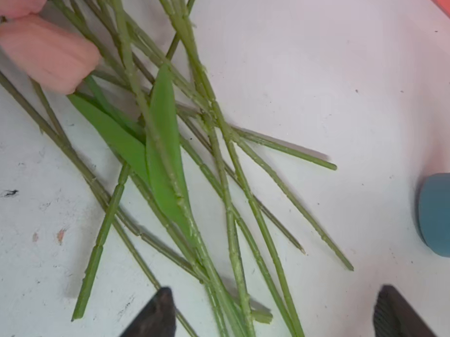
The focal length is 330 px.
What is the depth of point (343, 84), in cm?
37.2
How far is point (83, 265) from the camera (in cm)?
19.8
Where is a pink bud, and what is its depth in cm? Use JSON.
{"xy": [56, 55], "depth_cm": 17.2}
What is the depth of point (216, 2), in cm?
28.6
